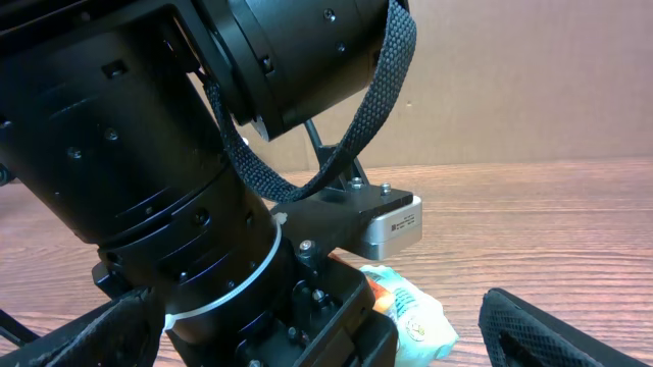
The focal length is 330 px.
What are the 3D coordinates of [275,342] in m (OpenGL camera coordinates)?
(-0.017, -0.057, -0.117)

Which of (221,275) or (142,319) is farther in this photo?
(221,275)

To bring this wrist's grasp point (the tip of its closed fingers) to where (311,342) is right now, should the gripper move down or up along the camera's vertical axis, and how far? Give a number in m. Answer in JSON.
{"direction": "down", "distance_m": 0.020}

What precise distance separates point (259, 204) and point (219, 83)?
0.157 ft

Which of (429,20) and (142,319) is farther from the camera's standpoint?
(429,20)

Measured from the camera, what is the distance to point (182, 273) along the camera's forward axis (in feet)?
0.345

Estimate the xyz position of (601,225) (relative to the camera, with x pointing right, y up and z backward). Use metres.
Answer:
(0.336, -0.053, -0.396)

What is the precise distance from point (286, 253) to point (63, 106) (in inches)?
3.34

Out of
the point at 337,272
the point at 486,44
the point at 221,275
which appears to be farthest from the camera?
the point at 486,44

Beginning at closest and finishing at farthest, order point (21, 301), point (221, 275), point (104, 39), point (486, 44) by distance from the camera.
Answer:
point (104, 39)
point (221, 275)
point (21, 301)
point (486, 44)

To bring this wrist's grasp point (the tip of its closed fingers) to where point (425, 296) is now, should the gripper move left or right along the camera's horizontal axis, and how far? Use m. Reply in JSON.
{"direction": "right", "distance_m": 0.059}

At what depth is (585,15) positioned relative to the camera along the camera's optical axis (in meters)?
0.463

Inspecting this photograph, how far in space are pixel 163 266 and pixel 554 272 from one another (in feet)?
1.244

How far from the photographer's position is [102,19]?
0.274 feet

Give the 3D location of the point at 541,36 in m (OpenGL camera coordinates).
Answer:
(0.322, 0.216, -0.484)

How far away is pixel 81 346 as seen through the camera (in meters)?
0.065

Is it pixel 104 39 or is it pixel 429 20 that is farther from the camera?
pixel 429 20

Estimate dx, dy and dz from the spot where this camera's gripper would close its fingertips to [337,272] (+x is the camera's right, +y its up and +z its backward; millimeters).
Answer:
(6, -1, -37)

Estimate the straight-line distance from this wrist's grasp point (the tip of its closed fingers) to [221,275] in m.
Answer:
0.037

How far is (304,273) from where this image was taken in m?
0.136

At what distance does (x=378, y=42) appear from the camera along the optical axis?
11.2cm

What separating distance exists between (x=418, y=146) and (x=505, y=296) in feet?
1.759

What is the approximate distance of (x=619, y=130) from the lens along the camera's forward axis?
0.520 m

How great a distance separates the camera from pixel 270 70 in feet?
0.330

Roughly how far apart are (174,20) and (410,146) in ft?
1.779

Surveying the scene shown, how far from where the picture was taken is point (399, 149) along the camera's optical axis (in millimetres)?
607

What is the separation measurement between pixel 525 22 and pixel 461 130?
18.0 centimetres
